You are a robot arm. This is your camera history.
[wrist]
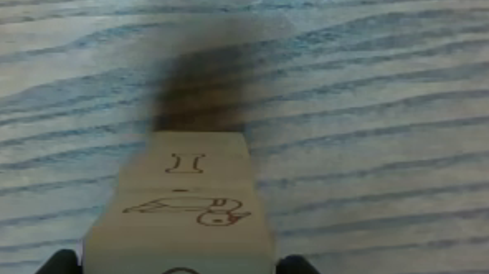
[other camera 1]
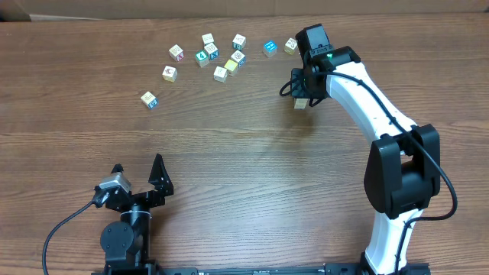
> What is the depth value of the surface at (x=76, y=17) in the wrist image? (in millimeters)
166 mm
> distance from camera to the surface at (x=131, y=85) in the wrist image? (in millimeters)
171 mm
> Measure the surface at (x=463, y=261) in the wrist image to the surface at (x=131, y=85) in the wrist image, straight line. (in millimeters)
123 mm
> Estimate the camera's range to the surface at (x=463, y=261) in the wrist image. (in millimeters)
188 mm
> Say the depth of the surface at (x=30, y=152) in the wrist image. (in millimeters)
173 mm
